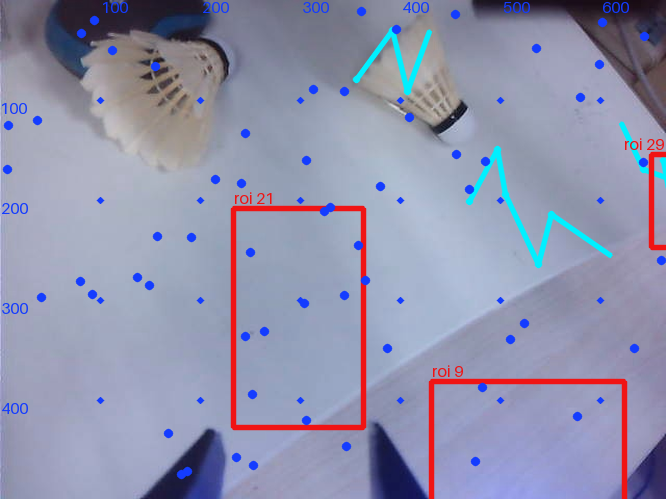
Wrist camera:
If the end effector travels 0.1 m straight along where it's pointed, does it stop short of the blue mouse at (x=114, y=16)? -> yes
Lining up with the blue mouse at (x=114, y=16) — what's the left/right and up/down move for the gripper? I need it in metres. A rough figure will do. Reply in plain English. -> Move 0.11 m left and 0.07 m up.
